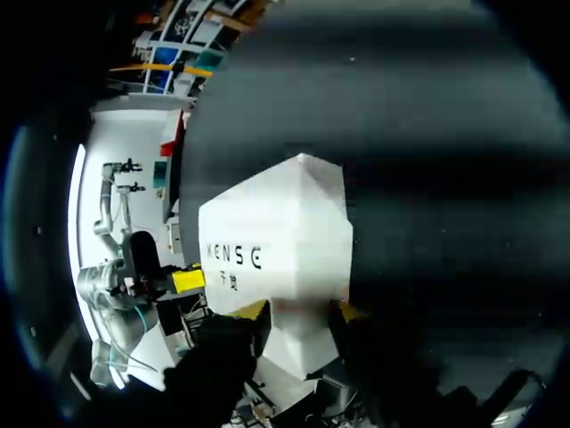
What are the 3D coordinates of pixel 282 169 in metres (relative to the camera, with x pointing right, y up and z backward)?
(-0.009, 0.034, -0.104)

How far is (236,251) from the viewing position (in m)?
0.14

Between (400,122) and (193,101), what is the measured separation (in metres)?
3.88

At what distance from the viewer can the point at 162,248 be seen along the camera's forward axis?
2.42m

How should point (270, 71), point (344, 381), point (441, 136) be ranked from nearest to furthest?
1. point (441, 136)
2. point (344, 381)
3. point (270, 71)

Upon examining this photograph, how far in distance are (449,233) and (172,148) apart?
1.50 metres

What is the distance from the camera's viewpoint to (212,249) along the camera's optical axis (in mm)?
194

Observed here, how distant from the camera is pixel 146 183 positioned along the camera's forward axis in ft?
7.25

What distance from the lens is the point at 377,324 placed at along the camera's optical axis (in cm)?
10.7

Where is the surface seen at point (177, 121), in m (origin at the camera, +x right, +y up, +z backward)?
(-0.858, 0.763, -0.963)

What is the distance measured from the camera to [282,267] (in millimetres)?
103

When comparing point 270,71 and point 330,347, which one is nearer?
point 330,347

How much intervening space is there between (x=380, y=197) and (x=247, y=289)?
11.5 cm

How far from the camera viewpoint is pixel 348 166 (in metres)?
0.12

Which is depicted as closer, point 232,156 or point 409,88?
point 409,88

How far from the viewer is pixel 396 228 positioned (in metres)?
0.10

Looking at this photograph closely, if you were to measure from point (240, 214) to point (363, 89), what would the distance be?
5.29 inches

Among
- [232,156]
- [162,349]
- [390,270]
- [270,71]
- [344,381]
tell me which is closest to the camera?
[390,270]

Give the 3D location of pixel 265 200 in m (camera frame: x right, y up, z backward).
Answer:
(-0.020, 0.018, -0.114)

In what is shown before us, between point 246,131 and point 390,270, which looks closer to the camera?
point 390,270

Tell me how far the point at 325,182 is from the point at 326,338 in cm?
10.1

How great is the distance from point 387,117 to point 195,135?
0.58 m

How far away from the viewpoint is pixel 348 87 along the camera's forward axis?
0.11m
